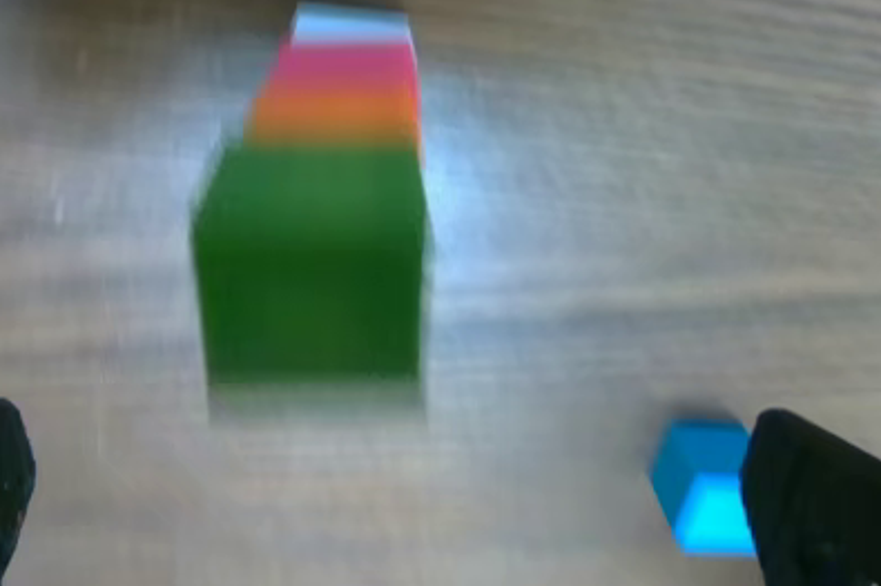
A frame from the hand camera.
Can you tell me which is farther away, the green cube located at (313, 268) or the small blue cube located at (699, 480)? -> It's the small blue cube.
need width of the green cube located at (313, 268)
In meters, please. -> Close to 0.025 meters.
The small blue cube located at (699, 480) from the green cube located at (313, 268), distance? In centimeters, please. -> Somewhere around 17.7 centimeters.
